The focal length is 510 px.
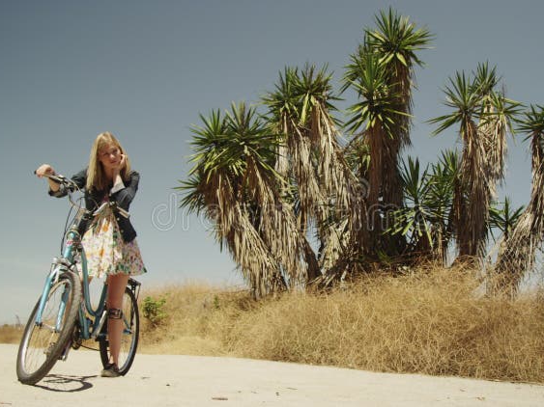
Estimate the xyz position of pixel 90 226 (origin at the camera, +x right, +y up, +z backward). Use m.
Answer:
(-1.31, -0.16, -3.73)

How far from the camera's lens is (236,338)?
31.9 feet

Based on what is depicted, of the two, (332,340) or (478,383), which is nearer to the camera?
(478,383)

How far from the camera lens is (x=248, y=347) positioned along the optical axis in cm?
859

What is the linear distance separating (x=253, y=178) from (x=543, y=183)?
22.9 feet

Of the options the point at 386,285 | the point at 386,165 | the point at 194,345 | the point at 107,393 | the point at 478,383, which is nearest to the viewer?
the point at 107,393

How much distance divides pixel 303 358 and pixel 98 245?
4.56 m

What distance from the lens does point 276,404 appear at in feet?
10.6

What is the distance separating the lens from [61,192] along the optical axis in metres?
3.65

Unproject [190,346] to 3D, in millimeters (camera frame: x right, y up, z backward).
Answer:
(-1629, -2894, -10284)

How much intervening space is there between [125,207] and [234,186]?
9.59 m

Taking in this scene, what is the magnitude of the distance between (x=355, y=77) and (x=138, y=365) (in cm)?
1007

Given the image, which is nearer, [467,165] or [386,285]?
[386,285]

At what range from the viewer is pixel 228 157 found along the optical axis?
12.4 m

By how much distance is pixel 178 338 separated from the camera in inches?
479

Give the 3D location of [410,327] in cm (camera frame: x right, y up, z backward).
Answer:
(187, -168, -673)

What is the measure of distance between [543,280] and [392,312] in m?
2.29

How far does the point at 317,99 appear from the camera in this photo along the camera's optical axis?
12754 millimetres

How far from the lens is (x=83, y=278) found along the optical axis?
12.0ft

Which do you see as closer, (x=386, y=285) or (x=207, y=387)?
(x=207, y=387)

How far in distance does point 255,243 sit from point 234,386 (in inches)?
328

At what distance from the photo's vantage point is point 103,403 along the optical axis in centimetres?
290

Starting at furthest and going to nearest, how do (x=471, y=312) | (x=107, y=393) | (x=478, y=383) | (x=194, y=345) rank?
(x=194, y=345), (x=471, y=312), (x=478, y=383), (x=107, y=393)
